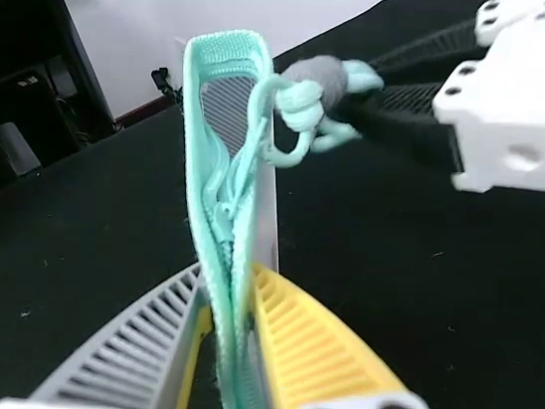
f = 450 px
real distance point x=539, y=250 to point x=57, y=341 (cm) = 38.9
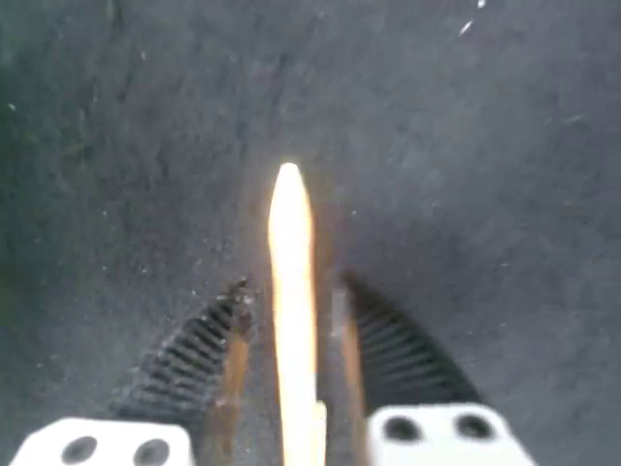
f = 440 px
real distance point x=64, y=151 to the orange pencil @ x=291, y=262 (cm) = 6.9
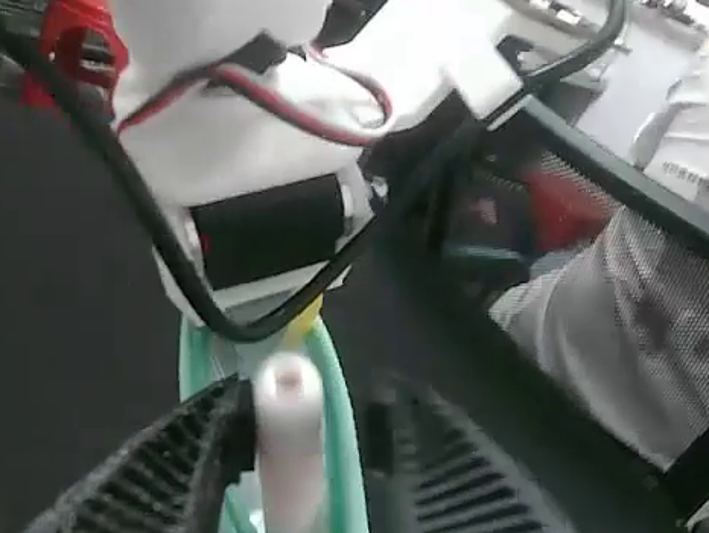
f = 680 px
real distance point x=69, y=440 to point x=54, y=270 (cm) = 12.5
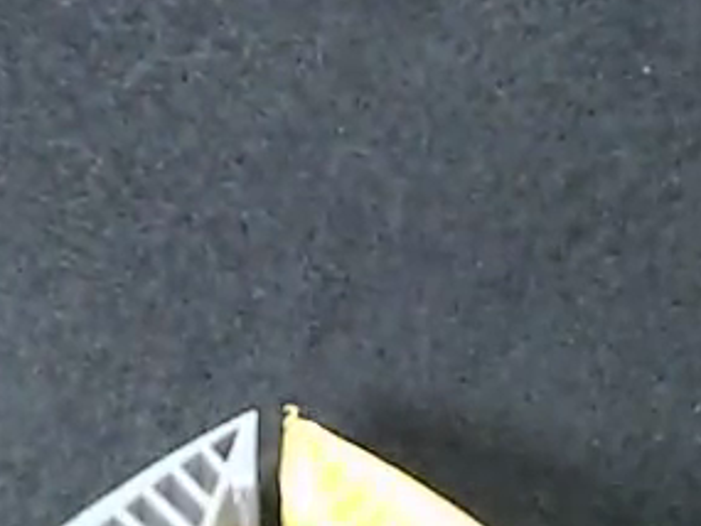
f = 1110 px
real distance the black cloth @ x=554, y=65 to point x=517, y=367 (cm) = 4.8
